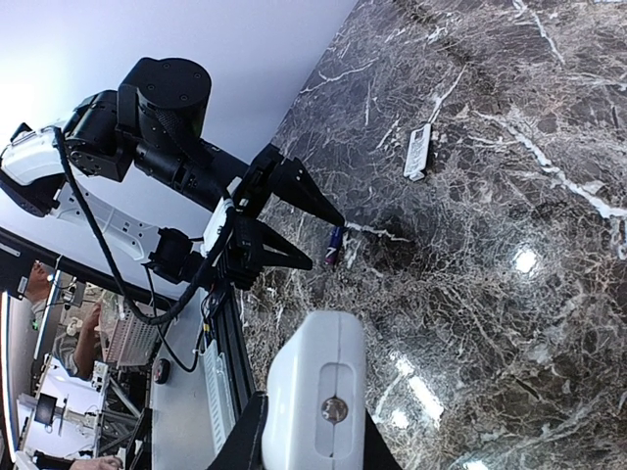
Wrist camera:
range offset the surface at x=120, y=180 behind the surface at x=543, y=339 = 14.6 centimeters
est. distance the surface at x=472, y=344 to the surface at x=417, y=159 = 16.1 centimeters
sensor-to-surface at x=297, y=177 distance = 29.3 centimeters
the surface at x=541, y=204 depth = 16.6 centimeters
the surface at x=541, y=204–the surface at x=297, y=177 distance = 19.7 centimeters
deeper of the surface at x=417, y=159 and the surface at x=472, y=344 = the surface at x=417, y=159
